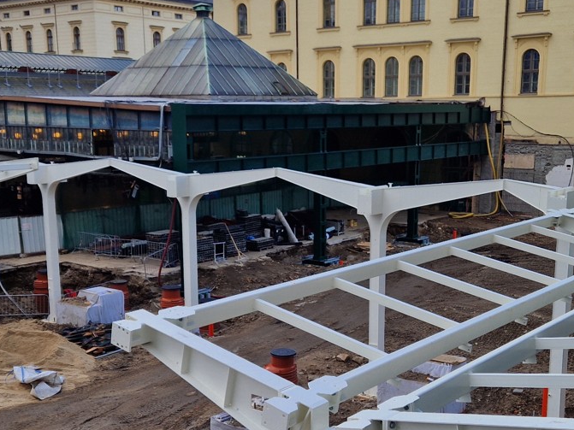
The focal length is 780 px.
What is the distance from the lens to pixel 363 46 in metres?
42.7

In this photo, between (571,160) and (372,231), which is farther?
(571,160)

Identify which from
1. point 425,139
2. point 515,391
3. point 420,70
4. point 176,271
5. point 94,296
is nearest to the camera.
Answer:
point 515,391

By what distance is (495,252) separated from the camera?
2999 cm

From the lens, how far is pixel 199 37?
3330 cm

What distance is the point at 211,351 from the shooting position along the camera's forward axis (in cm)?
609

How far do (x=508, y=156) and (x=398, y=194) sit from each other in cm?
2314

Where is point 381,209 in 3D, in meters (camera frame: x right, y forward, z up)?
(1.98, 16.24, 0.10)

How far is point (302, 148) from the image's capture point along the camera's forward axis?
3241 centimetres

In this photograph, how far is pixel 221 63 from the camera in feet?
106

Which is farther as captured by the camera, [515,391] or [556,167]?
[556,167]

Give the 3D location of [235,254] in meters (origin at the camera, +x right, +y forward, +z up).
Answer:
(-1.72, 26.62, -1.35)

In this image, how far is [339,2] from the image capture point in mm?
43361

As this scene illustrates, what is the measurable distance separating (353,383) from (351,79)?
38.6m

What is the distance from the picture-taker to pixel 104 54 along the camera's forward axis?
55.9 m

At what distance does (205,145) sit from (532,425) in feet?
77.4

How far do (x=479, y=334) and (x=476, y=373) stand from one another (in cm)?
137

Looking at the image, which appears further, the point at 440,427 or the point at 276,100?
the point at 276,100

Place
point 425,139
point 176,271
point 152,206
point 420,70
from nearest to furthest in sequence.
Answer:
point 176,271, point 152,206, point 425,139, point 420,70

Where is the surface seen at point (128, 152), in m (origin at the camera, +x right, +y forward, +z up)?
(-4.83, 24.46, 1.88)

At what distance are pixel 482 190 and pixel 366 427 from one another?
477 inches

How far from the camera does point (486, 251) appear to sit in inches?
1206

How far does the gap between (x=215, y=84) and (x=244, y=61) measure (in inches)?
113
